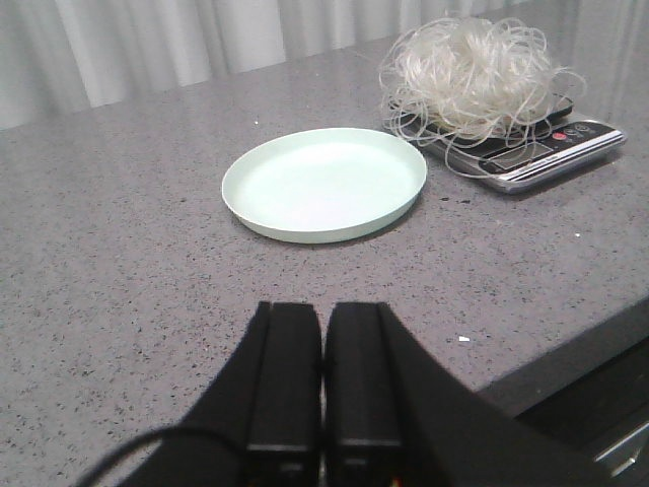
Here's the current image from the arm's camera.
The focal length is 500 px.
how far is the surface at (60, 80) from the surface at (272, 468) in real life
Options: 0.786 m | 1.708 m
0.786 m
Please tell me whether the surface at (185, 383) or the surface at (139, 269) is farther from the camera.
Options: the surface at (139, 269) | the surface at (185, 383)
the surface at (139, 269)
Out of the surface at (162, 415) and the surface at (161, 196), which is closer in?
Options: the surface at (162, 415) | the surface at (161, 196)
the surface at (162, 415)
